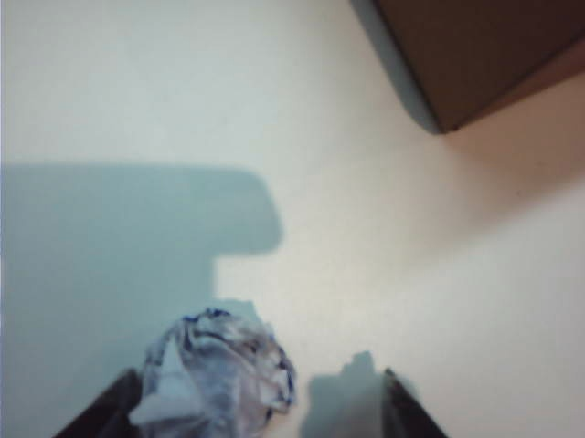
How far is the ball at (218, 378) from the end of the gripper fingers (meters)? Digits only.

0.011

